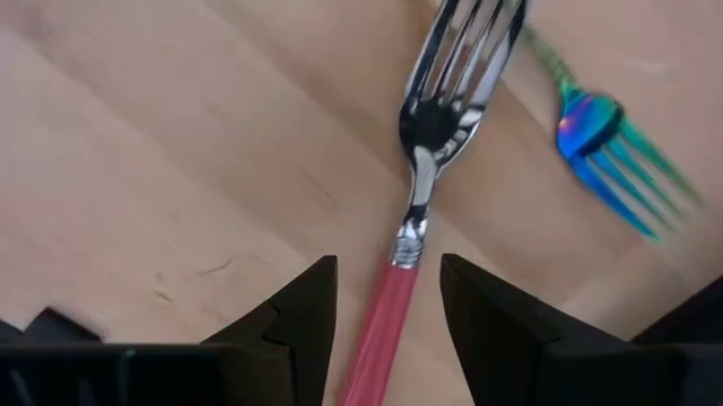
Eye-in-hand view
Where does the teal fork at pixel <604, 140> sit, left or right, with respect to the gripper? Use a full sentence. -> Relative to the gripper, the teal fork at pixel <604, 140> is on the right.
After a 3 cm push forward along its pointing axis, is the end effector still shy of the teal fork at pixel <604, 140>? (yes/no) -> No
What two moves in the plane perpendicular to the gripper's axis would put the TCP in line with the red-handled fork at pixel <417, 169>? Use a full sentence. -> To line the gripper up with the red-handled fork at pixel <417, 169> in its own frame, it should move 0.3 in right and 1.0 in up.
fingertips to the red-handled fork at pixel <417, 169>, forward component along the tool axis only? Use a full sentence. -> The remaining forward travel before the fingers are even with the red-handled fork at pixel <417, 169> is 0.7 in.
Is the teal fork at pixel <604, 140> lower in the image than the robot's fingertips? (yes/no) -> No.
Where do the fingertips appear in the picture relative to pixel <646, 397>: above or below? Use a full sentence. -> The fingertips appear above pixel <646, 397> in the picture.
